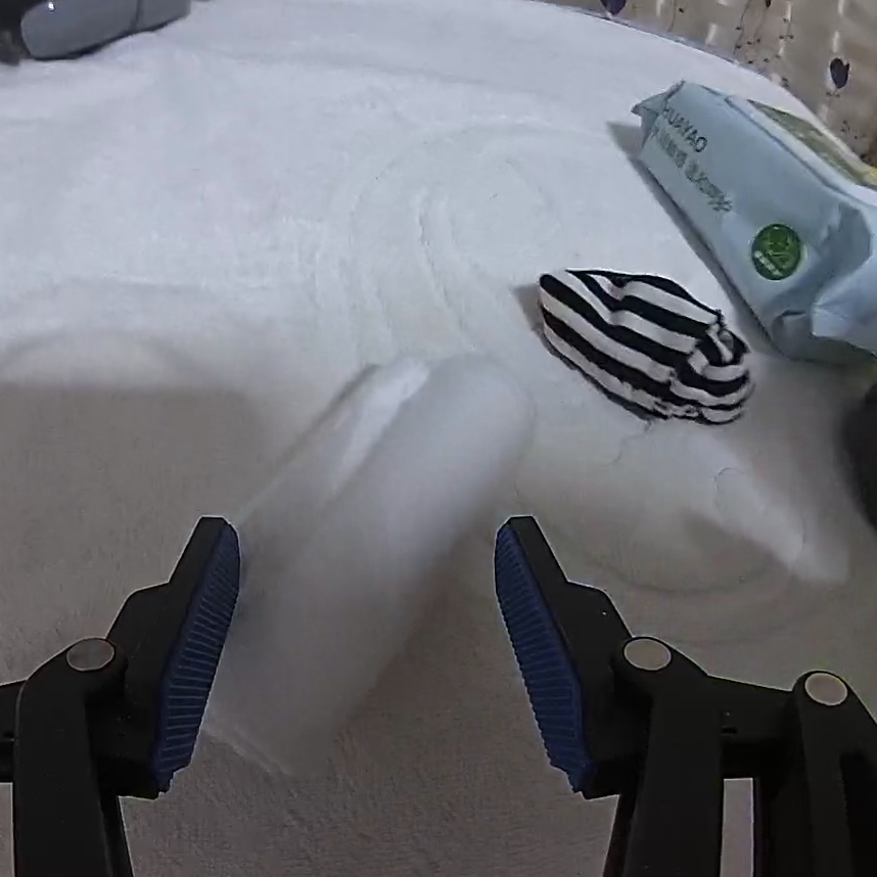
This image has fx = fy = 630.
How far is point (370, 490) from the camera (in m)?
0.140
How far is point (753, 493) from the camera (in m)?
0.170
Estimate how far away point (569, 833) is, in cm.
10.4
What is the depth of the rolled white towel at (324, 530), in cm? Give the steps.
True span: about 4.6 cm
Opposite edges: (262, 488), (428, 601)
Span in pixels = sqrt((428 - 262)^2 + (601 - 488)^2) = 201 px
Distance from the camera = focal length * true span / span in pixels = 630 * 4.6 / 201 = 14.4 cm
